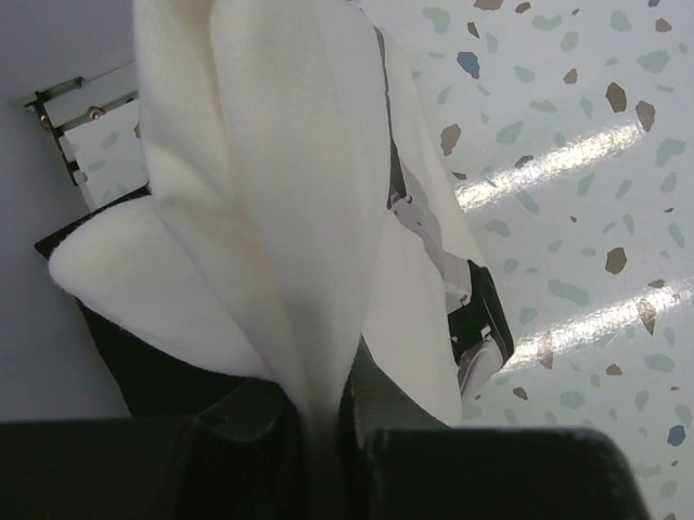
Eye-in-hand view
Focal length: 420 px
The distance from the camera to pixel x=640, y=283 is thirty centimetres.
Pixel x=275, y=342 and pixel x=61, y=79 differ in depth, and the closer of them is pixel x=275, y=342.
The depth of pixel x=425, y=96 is thirty centimetres.
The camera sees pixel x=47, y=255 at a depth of thirty centimetres.
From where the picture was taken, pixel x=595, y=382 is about thirty centimetres away.
